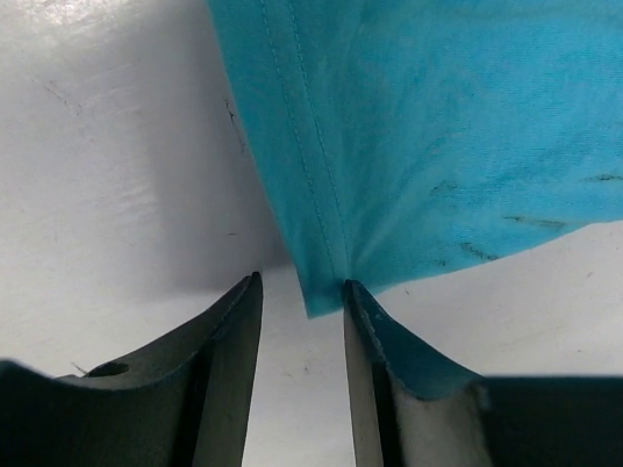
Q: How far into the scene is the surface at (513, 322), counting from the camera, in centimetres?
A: 18.9 centimetres
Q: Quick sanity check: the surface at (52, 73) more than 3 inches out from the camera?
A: yes
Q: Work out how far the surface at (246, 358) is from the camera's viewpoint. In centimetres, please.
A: 12.1 centimetres
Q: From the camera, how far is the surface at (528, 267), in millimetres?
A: 173 millimetres
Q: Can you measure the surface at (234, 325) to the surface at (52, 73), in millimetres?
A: 73 millimetres
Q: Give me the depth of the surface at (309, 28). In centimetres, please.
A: 10.4 centimetres
